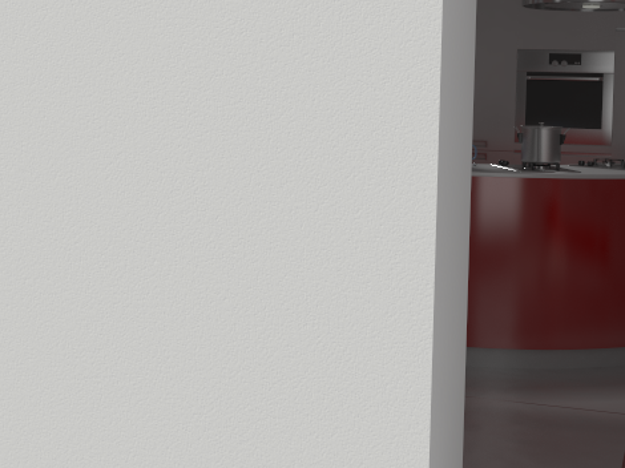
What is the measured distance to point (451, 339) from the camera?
204cm

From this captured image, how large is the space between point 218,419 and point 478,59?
5872 mm

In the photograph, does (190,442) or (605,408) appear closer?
(190,442)

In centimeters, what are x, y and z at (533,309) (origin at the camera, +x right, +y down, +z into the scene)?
(98, 33, 533)

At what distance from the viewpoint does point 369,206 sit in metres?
1.90

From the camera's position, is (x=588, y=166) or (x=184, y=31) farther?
(x=588, y=166)

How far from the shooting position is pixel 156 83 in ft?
6.53

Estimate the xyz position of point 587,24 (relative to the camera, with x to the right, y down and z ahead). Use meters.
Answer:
(1.72, -1.31, 7.35)

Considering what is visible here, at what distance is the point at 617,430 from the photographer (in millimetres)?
4470

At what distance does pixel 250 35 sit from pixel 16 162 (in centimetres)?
50

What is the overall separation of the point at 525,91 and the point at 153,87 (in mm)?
5792

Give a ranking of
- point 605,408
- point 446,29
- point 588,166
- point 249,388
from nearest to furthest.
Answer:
point 446,29 → point 249,388 → point 605,408 → point 588,166

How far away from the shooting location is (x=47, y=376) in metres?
2.12

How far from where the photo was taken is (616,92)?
734 cm

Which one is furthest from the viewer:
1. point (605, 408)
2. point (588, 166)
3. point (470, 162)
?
point (588, 166)

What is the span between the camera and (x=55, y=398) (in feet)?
6.94

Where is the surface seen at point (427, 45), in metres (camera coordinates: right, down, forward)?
(0.18, -0.30, 1.84)

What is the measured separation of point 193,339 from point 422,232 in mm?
441

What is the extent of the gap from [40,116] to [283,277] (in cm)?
53

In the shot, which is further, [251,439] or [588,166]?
[588,166]

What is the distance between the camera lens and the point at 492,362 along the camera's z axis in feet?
17.7

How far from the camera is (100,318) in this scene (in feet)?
6.79

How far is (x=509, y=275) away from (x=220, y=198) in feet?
11.5
